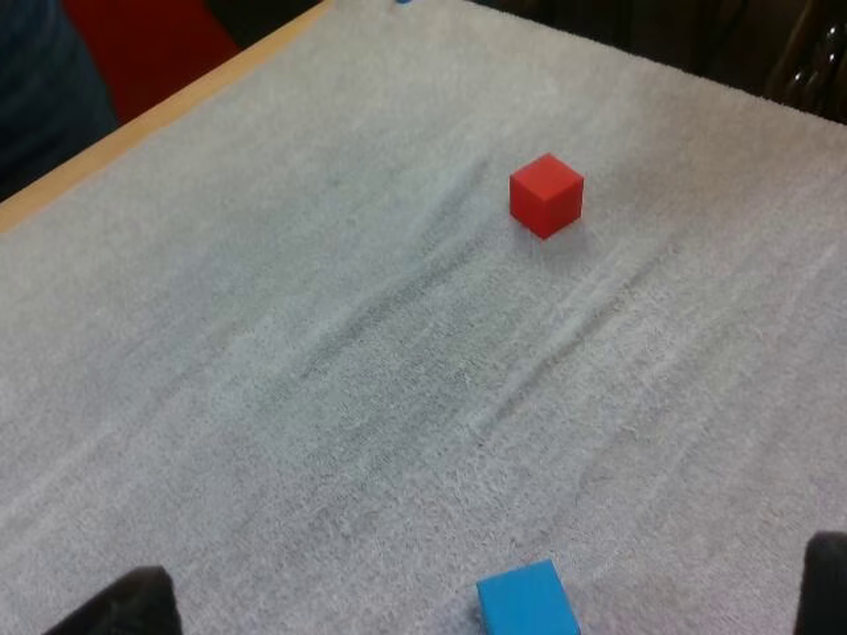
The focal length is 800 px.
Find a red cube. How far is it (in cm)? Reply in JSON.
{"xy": [545, 191], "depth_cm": 60.7}
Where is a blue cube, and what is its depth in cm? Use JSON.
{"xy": [524, 601], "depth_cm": 39.5}
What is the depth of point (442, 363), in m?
0.556
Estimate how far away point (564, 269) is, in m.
0.612
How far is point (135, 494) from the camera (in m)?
0.501
